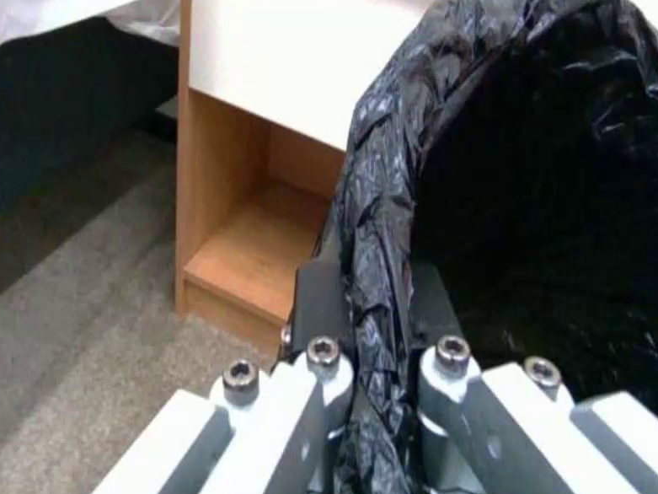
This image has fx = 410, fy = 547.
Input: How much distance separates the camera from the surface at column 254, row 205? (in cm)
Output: It's 75.0cm away.
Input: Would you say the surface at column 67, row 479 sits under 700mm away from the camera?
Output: Yes
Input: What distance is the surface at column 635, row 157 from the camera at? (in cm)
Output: 17.0cm, roughly.
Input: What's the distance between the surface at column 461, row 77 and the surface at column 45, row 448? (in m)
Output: approx 0.523m
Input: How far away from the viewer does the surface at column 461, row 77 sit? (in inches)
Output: Maybe 5.3in.
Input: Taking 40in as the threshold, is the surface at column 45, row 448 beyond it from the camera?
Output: No
